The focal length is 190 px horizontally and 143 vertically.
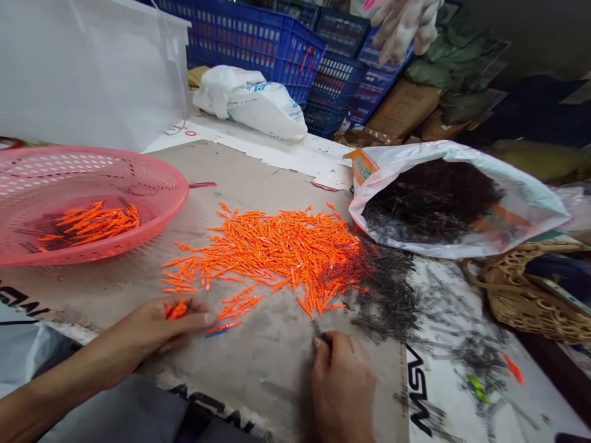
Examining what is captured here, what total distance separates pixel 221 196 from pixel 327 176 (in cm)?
40.7

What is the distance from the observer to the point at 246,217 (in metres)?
0.446

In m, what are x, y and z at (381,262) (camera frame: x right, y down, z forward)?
(0.178, 0.112, 0.413)

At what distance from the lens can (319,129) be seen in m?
2.093

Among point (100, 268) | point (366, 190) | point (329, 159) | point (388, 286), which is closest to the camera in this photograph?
point (100, 268)

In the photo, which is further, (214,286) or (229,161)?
(229,161)

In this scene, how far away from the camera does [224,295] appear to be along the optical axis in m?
0.313

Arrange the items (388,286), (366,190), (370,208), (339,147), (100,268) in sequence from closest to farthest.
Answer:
(100,268), (388,286), (366,190), (370,208), (339,147)

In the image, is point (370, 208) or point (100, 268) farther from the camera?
point (370, 208)

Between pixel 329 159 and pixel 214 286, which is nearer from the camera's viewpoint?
pixel 214 286

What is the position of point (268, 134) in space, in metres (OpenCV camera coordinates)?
(-0.131, -0.545, 0.899)

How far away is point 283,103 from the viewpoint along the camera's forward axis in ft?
2.465

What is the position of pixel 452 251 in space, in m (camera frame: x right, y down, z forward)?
(0.367, 0.094, 0.474)

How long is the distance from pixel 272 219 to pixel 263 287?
7.80 inches

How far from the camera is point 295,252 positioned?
40.5cm

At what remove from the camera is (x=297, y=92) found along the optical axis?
1.307 m

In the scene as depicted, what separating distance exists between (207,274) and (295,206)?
12.03 inches

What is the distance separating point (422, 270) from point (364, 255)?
0.511 ft

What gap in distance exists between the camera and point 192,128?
0.734 metres

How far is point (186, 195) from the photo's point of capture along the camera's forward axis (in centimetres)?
31.7

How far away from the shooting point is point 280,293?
0.339m

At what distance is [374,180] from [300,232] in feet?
0.698

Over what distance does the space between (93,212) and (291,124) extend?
28.47 inches
